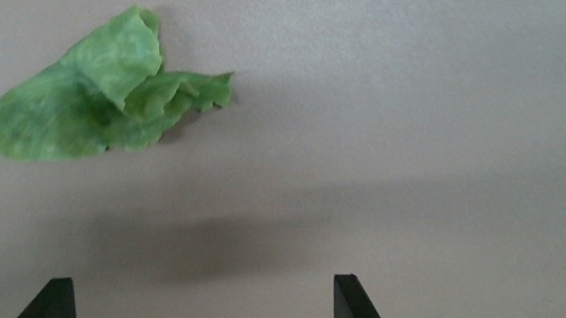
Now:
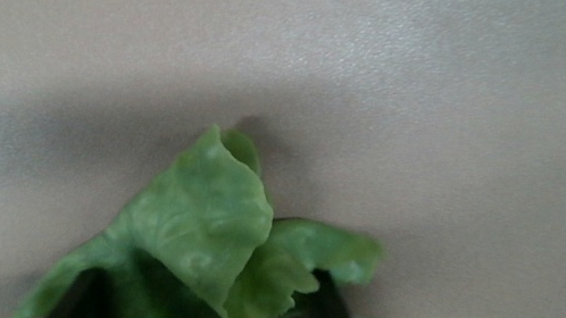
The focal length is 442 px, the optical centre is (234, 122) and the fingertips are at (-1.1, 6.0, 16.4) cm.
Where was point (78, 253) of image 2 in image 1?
[41, 72]
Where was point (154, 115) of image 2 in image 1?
out of view
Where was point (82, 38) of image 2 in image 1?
out of view
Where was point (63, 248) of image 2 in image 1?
[32, 71]
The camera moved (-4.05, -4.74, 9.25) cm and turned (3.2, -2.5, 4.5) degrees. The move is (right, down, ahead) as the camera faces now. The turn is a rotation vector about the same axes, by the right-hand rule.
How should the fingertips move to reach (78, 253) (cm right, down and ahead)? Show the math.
Same point in image 1: (41, 72)
Lens distortion: small
With the camera's turn undone = (41, 72) rotated by (-3.2, 2.5, -4.5) degrees = (62, 112)
Parallax in y = 112 - 253 = -141 px
Pixels from centre = 112 - 122 = -10 px
Depth = (focal length × move down - pixels from centre × move ahead) / parallax = (442 × (-4.74) - (-10) × 9.25) / (-141) = (-2095.08 - (-92.5)) / (-141) = -2002.58 / (-141) = 14.2 cm
Right of the camera = (x - centre x) × depth / focal length = (78 - 234) × 14.2 / 442 = -5.0 cm
Down from the camera = (y - centre y) × depth / focal length = (253 - 122) × 14.2 / 442 = 4.2 cm
Offset = (right, down, depth) - fingertips = (-5.0, 4.2, 14.2) - (-1.1, 6.0, 16.4) = (-3.9, -1.8, -2.2) cm
If I closed now, would that point be between the fingertips? no
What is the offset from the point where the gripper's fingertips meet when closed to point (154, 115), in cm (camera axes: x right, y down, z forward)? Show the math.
Same point in image 1: out of view, so can't triangulate
Depth ≈ 14.8 cm
Right of the camera = (x - centre x) × depth / focal length = (154 - 234) × 14.8 / 442 = -2.7 cm
Down from the camera = (y - centre y) × depth / focal length = (115 - 122) × 14.8 / 442 = -0.2 cm
Offset = (right, down, depth) - fingertips = (-2.7, -0.2, 14.8) - (-1.1, 6.0, 16.4) = (-1.6, -6.2, -1.6) cm
If I closed now, would that point be between the fingertips? no
